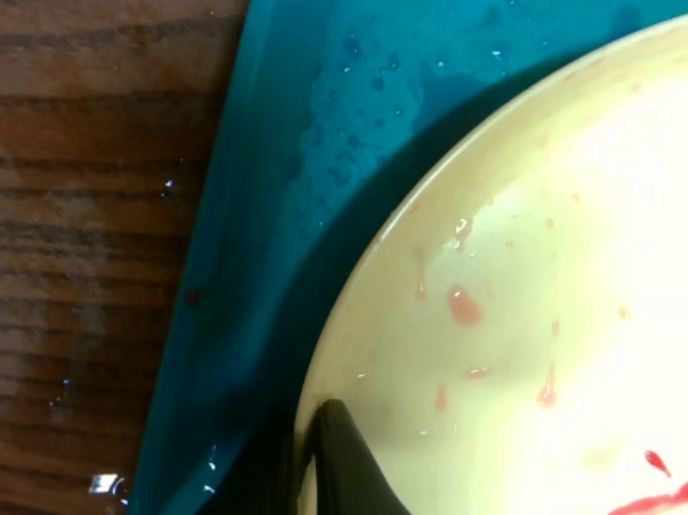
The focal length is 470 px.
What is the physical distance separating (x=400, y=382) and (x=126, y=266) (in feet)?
0.20

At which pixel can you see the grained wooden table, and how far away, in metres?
(10, 214), 0.091 metres

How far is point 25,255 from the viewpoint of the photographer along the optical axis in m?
0.09

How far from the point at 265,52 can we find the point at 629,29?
0.07m

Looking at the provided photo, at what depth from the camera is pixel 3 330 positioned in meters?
0.09

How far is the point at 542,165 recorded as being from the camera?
0.10 metres

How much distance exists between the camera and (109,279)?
0.312ft

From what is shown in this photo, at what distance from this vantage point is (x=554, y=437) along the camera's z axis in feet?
0.36

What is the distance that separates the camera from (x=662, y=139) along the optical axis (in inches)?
3.88

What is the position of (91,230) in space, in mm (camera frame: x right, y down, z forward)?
(-52, -6, 93)

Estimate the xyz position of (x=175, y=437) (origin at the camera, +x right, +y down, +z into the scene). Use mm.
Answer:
(-37, 40, 101)

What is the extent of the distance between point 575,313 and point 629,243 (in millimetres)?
18

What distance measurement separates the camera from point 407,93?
97 mm

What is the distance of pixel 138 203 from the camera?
9.4cm

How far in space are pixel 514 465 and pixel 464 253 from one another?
0.05 metres
